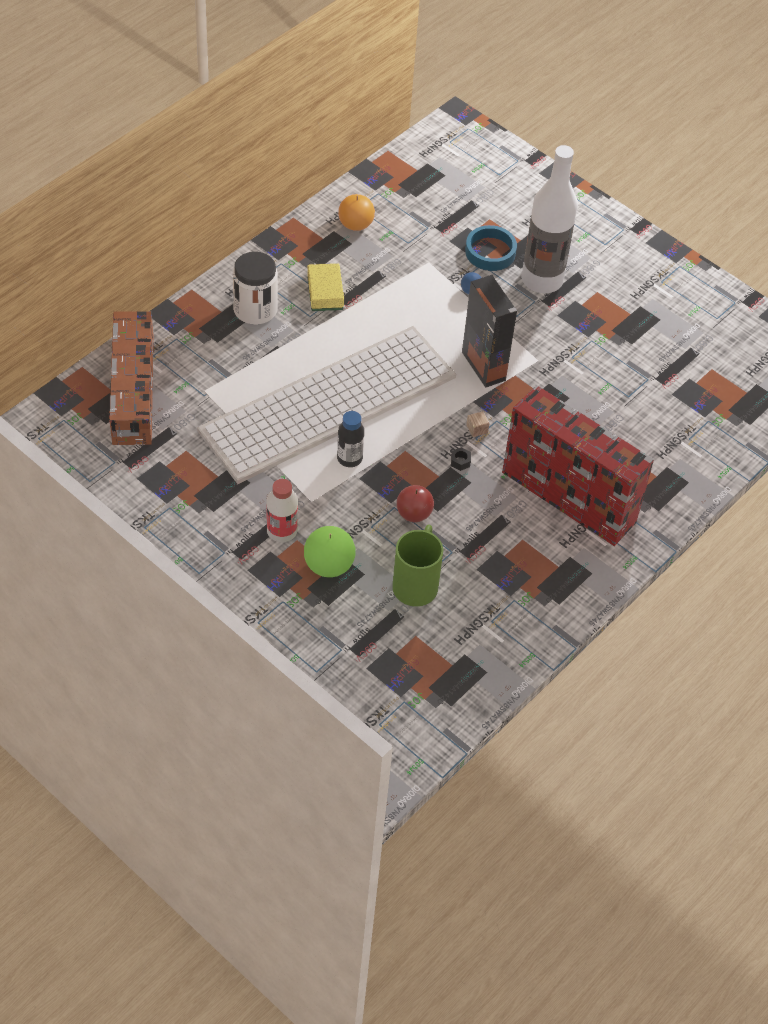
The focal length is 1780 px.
range to the box located at (131,378) (meters): 2.92
camera proximity the keyboard located at (324,403) vs the spot at (622,877): keyboard located at (324,403)
range to the sponge located at (325,287) (meters): 3.12
depth at the spot at (610,469) (meters): 2.73
distance to the spot at (699,362) minus distance to the spot at (488,719) (meters): 0.44
